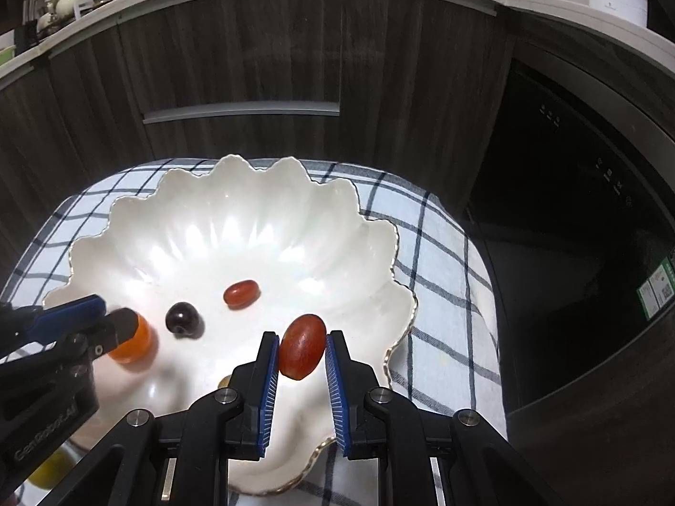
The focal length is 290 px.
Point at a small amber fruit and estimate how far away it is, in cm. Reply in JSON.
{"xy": [301, 348], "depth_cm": 11.3}
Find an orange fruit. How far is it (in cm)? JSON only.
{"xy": [137, 345], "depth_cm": 19.1}
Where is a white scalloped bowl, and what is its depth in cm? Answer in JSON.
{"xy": [283, 230], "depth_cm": 27.3}
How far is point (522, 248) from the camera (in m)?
0.479
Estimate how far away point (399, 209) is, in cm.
30.7
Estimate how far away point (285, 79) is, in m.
0.615
